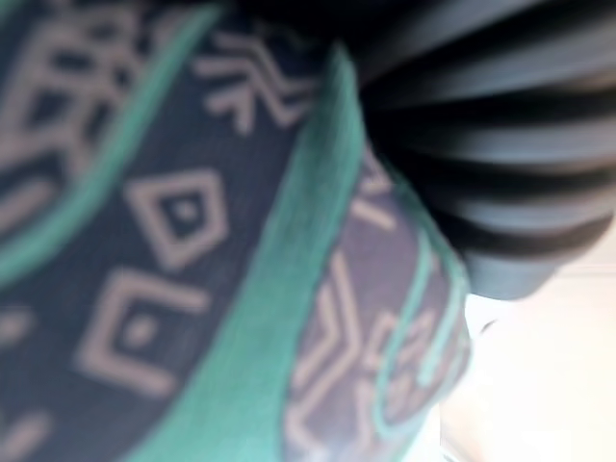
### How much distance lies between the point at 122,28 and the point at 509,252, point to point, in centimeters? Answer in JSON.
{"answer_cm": 8.5}

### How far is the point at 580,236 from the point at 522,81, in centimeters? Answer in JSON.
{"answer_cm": 4.2}

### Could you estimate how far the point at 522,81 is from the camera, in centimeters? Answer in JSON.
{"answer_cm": 5.2}

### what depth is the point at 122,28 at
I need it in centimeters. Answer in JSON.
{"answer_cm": 3.9}

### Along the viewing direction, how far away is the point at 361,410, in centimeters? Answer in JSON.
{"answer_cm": 5.7}

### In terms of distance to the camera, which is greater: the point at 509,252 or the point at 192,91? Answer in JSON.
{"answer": "point at 509,252"}

